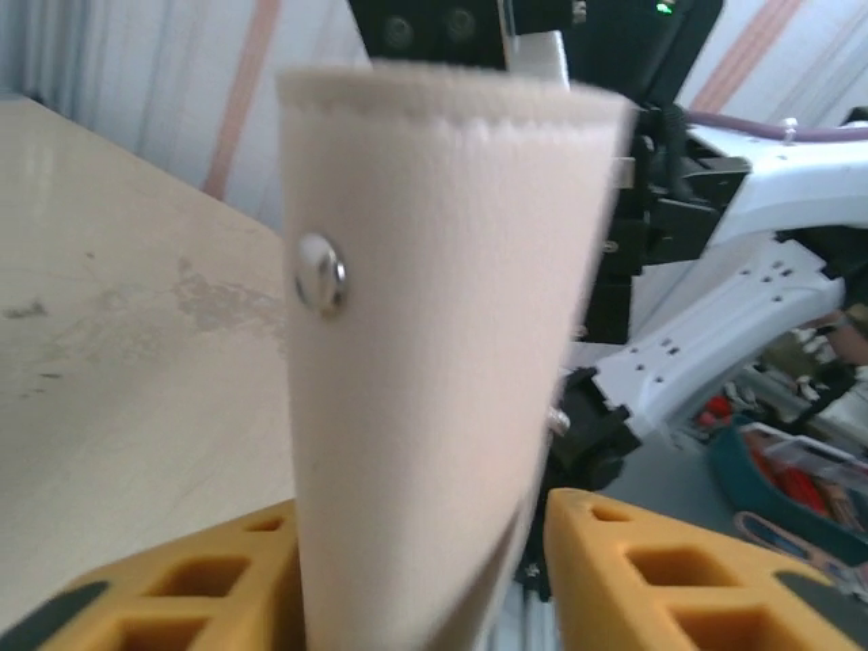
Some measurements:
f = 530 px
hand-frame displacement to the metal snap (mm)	10 left, 55 up, 24 back
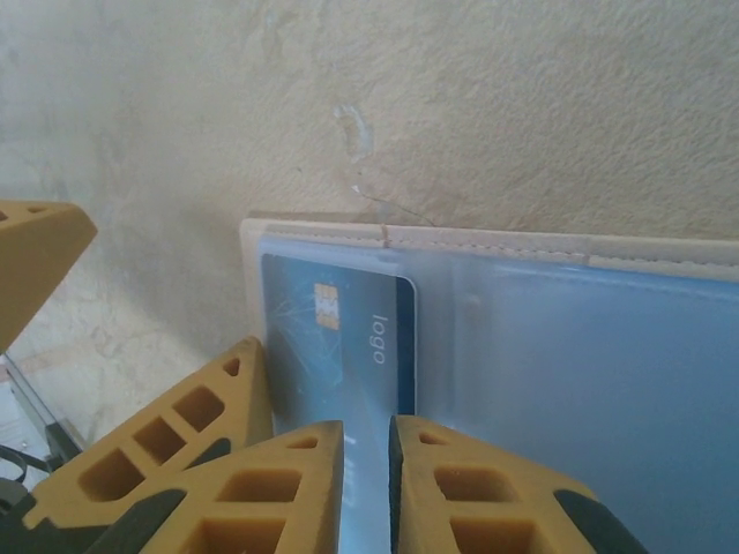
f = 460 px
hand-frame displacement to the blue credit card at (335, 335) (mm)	9 left, 8 up, 26 forward
